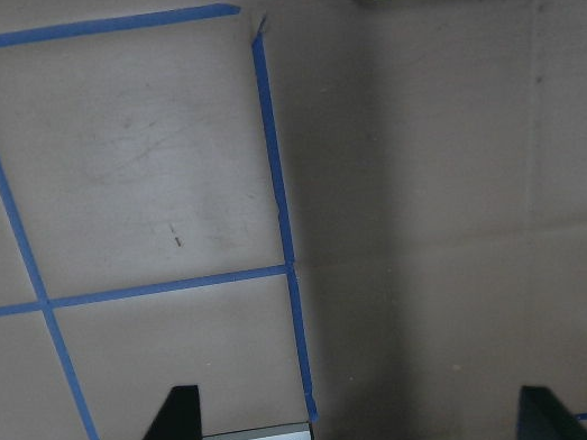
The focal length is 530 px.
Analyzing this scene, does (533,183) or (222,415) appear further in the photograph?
(222,415)

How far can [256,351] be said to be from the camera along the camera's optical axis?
0.55 m

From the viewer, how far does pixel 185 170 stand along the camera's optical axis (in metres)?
0.48

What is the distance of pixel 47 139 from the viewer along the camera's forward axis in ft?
1.51

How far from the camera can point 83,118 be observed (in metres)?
0.46

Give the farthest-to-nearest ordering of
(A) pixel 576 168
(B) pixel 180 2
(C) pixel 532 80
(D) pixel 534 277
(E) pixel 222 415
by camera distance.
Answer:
(E) pixel 222 415 > (D) pixel 534 277 > (A) pixel 576 168 > (C) pixel 532 80 > (B) pixel 180 2

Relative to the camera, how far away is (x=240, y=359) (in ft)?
1.82

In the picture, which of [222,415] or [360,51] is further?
[222,415]

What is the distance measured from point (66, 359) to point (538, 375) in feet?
1.69

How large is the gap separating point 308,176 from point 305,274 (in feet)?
0.33

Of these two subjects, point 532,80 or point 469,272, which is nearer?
point 532,80

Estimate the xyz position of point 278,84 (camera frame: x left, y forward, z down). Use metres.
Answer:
(0.012, 0.456, -0.117)

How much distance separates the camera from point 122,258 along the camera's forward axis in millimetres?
505

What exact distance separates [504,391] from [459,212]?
0.23 meters

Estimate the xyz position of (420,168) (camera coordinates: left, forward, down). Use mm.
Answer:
(-119, 491, -48)

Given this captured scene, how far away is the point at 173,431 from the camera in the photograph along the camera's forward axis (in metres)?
0.11

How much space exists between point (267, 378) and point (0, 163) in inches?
13.10

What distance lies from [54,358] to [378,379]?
0.34 meters

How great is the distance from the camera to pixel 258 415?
0.58 m

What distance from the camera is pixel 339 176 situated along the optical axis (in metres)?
0.49

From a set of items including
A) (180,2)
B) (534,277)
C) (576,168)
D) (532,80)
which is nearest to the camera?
(180,2)

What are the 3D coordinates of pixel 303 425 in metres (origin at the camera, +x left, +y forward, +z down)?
(-0.011, 0.589, 0.233)

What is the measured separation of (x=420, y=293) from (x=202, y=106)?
0.935ft
